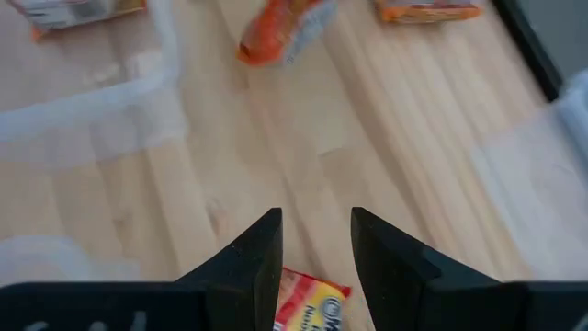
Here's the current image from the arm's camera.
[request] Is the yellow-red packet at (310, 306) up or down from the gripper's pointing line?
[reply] down
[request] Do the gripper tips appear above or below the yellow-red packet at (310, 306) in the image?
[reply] above
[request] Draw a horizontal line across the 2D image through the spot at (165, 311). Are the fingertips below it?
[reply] no
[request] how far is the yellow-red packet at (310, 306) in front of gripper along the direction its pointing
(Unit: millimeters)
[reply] 127 millimeters
